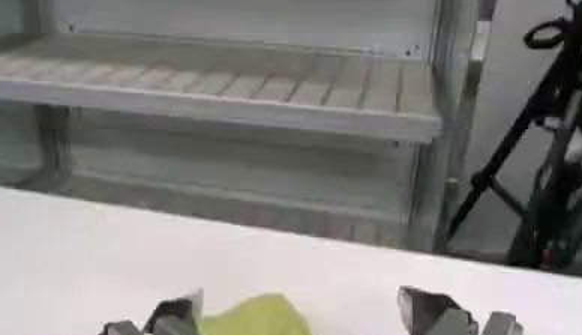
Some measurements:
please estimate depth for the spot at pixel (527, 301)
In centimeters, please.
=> Around 27.3 centimeters.
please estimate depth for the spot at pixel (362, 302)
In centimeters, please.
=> Around 26.9 centimeters.
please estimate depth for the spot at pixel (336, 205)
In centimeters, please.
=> Around 117.4 centimeters.
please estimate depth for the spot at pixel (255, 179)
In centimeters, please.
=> Around 120.2 centimeters.
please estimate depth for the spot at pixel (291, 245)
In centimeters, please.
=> Around 31.8 centimeters.
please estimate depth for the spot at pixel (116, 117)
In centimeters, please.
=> Around 124.1 centimeters.
